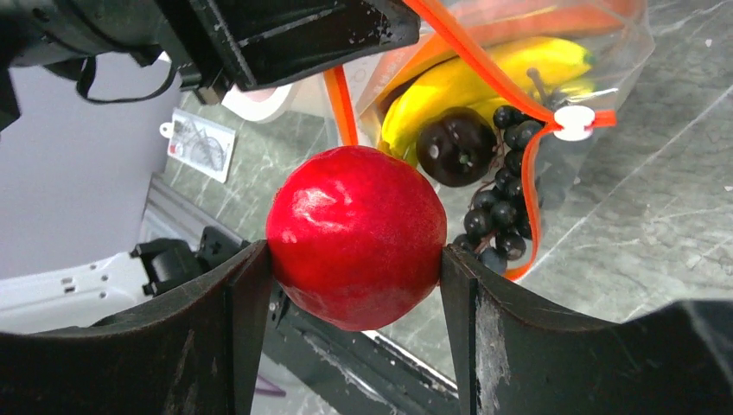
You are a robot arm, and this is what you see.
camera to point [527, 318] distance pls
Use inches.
Looks like 2.8 inches.

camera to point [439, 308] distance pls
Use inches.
Looks like 15.1 inches.

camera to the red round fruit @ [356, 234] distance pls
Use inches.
Looks like 4.9 inches.

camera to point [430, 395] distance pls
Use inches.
Looks like 15.2 inches.

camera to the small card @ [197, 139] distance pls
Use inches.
Looks like 24.2 inches.

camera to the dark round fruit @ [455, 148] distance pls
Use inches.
Looks like 10.8 inches.

